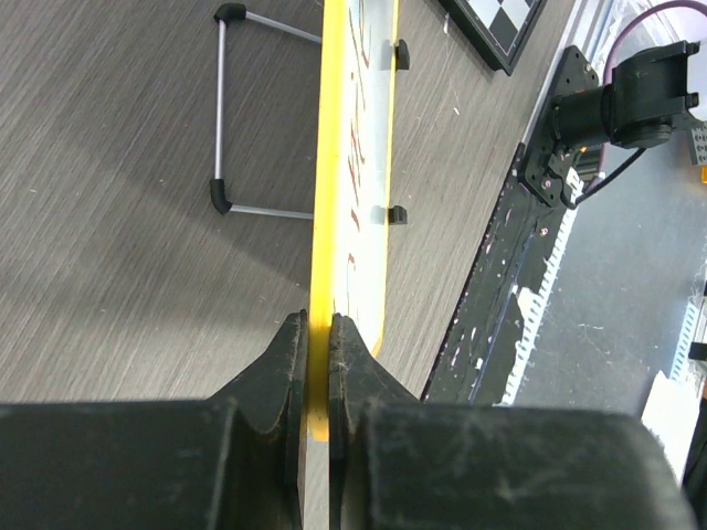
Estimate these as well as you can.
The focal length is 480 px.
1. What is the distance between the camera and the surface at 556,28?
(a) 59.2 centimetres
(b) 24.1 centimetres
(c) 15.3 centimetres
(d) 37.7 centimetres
(a) 59.2 centimetres
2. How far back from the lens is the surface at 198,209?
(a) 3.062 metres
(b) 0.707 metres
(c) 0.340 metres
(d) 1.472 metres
(c) 0.340 metres
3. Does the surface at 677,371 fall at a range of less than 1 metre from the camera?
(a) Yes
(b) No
(a) Yes
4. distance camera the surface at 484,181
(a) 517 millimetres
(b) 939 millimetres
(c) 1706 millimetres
(a) 517 millimetres
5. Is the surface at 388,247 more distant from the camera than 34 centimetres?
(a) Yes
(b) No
(a) Yes
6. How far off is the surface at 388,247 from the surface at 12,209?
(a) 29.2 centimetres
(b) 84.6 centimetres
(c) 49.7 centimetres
(a) 29.2 centimetres
